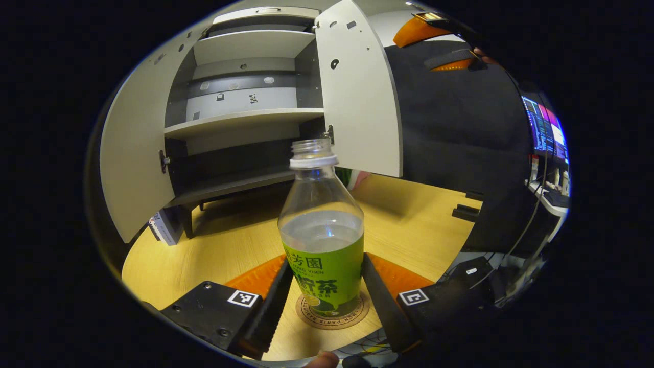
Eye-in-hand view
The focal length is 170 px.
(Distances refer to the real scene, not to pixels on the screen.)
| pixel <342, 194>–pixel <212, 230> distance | 18 inches |
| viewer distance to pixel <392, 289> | 3 inches |
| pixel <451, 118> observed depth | 34 inches |
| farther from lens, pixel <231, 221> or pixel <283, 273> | pixel <231, 221> |
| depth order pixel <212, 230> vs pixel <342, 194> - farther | pixel <212, 230> |
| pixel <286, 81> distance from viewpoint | 23 inches |
